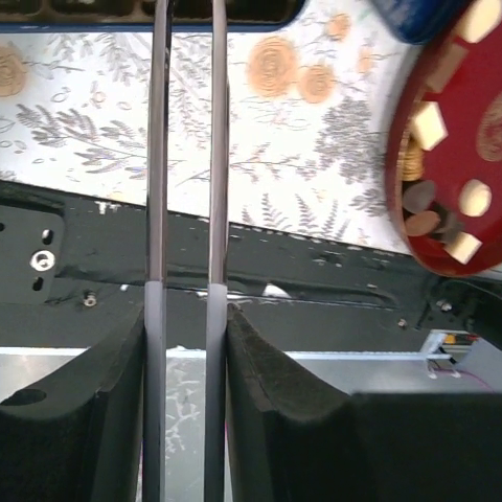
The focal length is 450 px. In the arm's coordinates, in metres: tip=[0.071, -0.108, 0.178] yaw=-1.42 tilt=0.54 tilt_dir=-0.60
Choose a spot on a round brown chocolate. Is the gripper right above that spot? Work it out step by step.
Round brown chocolate: at (420, 224)
Where the gripper would land: (89, 170)
Offset right in the picture ≈ 0.291 m
Offset up in the picture ≈ -0.079 m
Picture right, in the arm's axes = (cos(yaw), sin(yaw)) = (cos(-1.42), sin(-1.42)) = (0.150, -0.989)
Picture up, in the arm's axes = (-sin(yaw), cos(yaw)) = (0.989, 0.150)
Move = offset right · picture right + offset up · picture up = 0.291 · (0.150, -0.989) + (-0.079) · (0.989, 0.150) = (-0.034, -0.300) m
Goal = tip + move = (0.071, -0.108) + (-0.034, -0.300) = (0.037, -0.408) m
Distance to move = √((-0.034)² + (-0.300)²) = 0.302 m
Lined up (within 0.02 m)? 0.302 ≥ 0.02, so no
